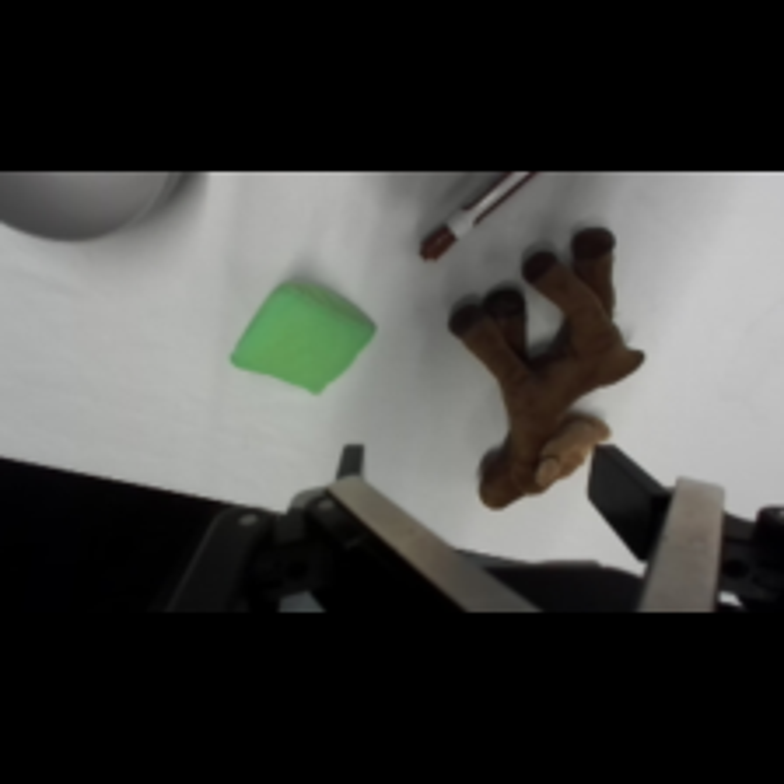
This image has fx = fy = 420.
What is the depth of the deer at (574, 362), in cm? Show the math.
Real span: about 11.7 cm
Edges: (494, 377), (642, 350)
Span in pixels = sqrt((642 - 494)^2 + (377 - 350)^2) = 150 px
Depth = focal length * real span / span in pixels = 420 * 11.7 / 150 = 32.8 cm
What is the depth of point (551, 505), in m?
0.438
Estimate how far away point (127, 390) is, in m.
0.395
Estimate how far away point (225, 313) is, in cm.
36.5
